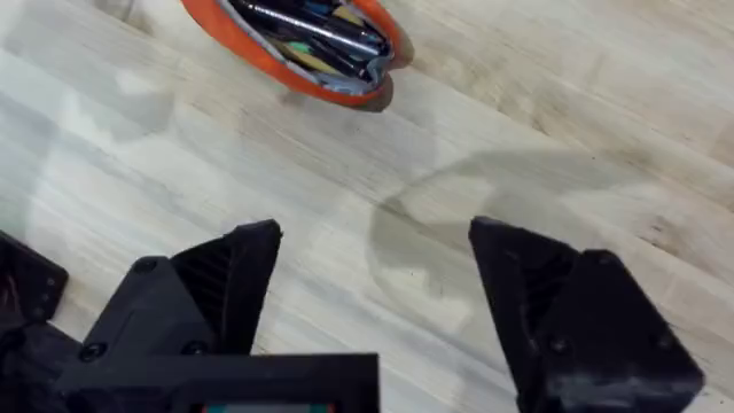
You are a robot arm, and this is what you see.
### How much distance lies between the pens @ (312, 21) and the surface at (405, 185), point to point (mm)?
About 173 millimeters.

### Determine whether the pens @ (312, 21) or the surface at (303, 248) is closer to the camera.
Closer: the pens @ (312, 21)

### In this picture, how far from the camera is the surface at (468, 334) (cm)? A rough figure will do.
I'd say 42 centimeters.

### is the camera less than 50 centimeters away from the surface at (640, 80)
yes

